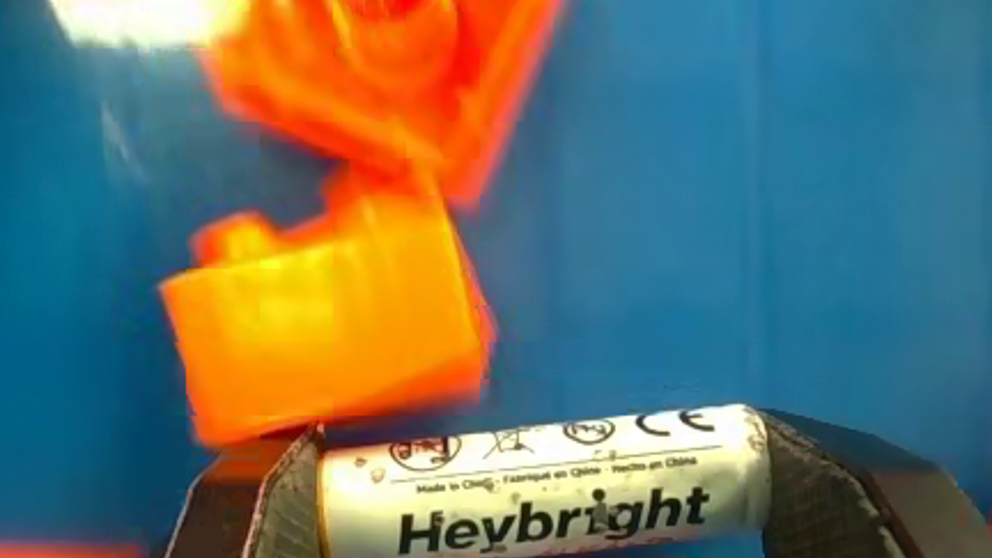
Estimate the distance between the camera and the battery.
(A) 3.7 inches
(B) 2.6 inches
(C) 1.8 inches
A
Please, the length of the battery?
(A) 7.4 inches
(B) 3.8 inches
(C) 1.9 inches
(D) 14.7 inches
C
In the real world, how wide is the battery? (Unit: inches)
0.5 inches
